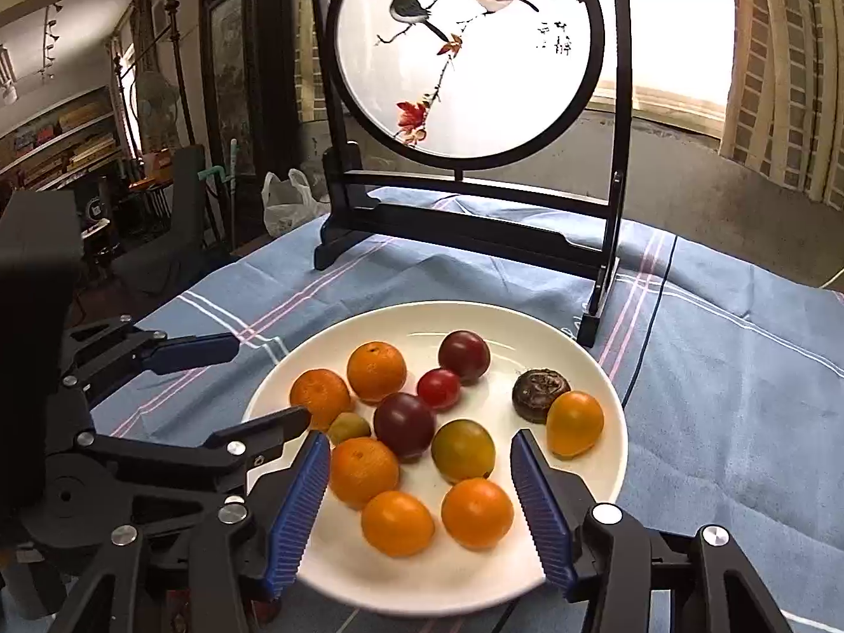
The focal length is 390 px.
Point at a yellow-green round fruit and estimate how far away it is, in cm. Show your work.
Pixel: (463, 446)
Opposite edges: (432, 455), (494, 445)
Span in pixels = √((494 − 432)² + (455 − 445)²) = 63 px
Real span ≈ 3.7 cm
Distance from the camera = focal length × real span / span in pixels = 390 × 3.7 / 63 = 22.9 cm
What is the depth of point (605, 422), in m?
0.227
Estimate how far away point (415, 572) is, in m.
0.185
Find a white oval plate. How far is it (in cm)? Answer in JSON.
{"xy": [449, 578], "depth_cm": 17.7}
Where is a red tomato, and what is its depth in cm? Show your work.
Pixel: (438, 386)
Opposite edges: (426, 373), (455, 403)
Span in pixels = √((455 − 426)² + (403 − 373)²) = 42 px
Real span ≈ 2.8 cm
Distance from the camera = focal length × real span / span in pixels = 390 × 2.8 / 42 = 26.0 cm
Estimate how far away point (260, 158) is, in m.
1.362
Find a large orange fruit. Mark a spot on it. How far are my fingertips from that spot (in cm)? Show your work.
Where the fingertips would meet: pixel (425, 447), depth ≈ 12.9 cm
Large orange fruit: pixel (375, 368), depth ≈ 27.5 cm
Forward = object depth − fingertip depth = 27.5 − 12.9 = 14.6 cm
Right of the fingertips ≈ -3.4 cm
Down from the fingertips ≈ -1.5 cm
Total distance = √(forward² + right² + down²) = √(14.6² + (-3.4)² + (-1.5)²) = 15.1 cm
